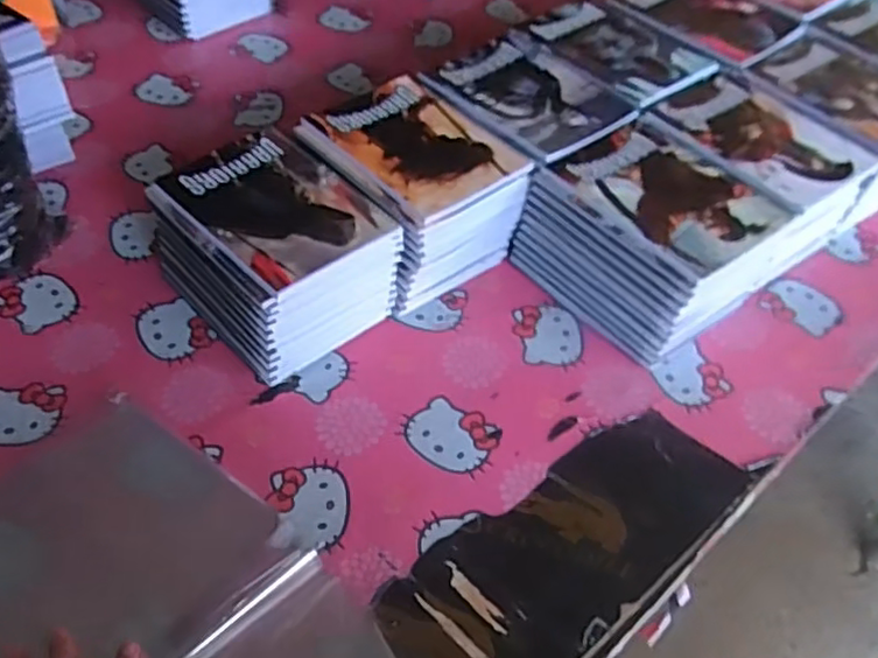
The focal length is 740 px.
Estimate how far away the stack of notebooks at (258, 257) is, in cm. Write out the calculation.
Edge pixels: (195, 160), (358, 336)
True span ≈ 24.3 cm
Span in pixels = √((358 − 195)² + (336 − 160)²) = 240 px
Distance = focal length × true span / span in pixels = 740 × 24.3 / 240 = 74.9 cm
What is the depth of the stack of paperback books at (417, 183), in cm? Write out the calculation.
Edge pixels: (378, 87), (481, 274)
True span ≈ 23.4 cm
Span in pixels = √((481 − 378)² + (274 − 87)²) = 213 px
Distance = focal length × true span / span in pixels = 740 × 23.4 / 213 = 81.3 cm
